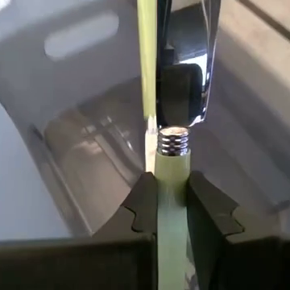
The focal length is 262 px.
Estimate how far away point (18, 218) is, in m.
0.183
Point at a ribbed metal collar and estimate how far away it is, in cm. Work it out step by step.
Pixel: (173, 142)
Edges: (158, 141), (188, 141)
Size in the image = 188 − 158 = 30 px
Actual size ≈ 1.1 cm
Distance from the camera = focal length × actual size ÷ size in the image = 262 × 1.1 ÷ 30 = 9.6 cm
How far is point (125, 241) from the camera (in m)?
0.037
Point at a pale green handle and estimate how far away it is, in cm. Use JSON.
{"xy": [167, 171], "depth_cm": 9.5}
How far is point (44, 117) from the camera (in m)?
0.219
